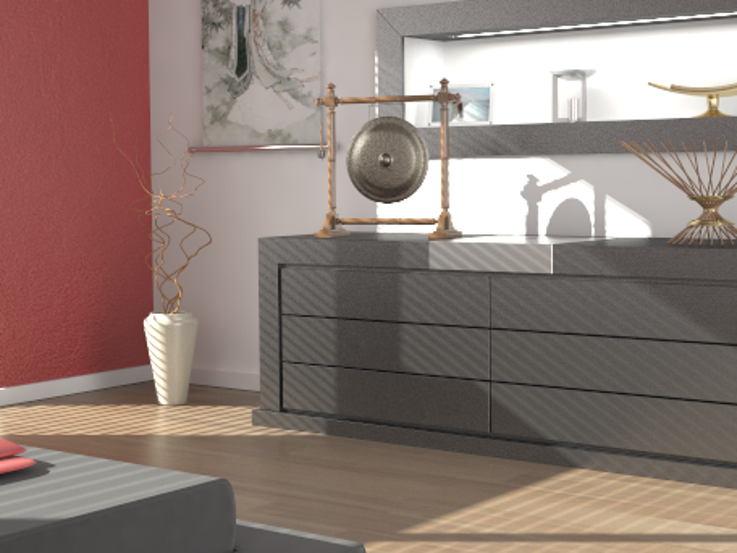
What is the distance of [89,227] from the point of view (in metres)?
5.35

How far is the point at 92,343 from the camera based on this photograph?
539 cm

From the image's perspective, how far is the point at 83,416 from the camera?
480 centimetres

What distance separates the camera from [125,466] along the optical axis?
246 centimetres

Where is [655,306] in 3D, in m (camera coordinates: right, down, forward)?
(0.75, 0.08, 3.84)

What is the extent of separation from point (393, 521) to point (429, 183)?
175 centimetres

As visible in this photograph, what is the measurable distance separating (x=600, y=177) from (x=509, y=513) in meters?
1.43

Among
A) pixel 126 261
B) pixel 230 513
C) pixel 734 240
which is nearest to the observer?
pixel 230 513

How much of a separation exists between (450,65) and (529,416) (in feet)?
5.03

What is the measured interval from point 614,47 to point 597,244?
1025 millimetres

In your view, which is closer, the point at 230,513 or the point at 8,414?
the point at 230,513

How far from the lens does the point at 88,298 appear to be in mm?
5357

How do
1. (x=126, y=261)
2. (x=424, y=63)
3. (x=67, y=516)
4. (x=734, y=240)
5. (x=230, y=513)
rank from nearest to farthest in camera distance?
(x=67, y=516)
(x=230, y=513)
(x=734, y=240)
(x=424, y=63)
(x=126, y=261)

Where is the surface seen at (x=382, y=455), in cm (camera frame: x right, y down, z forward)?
(4, 51, 415)

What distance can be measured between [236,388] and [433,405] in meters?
1.35

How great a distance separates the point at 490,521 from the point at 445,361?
35.6 inches

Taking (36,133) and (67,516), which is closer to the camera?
(67,516)

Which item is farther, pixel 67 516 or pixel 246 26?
pixel 246 26

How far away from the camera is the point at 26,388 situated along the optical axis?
5.10 metres

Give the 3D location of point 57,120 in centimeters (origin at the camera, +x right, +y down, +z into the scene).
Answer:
(-115, -57, 520)

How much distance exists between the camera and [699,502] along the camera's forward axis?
3580 mm

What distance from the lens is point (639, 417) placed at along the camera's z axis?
3.88 meters

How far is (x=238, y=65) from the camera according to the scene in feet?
17.4
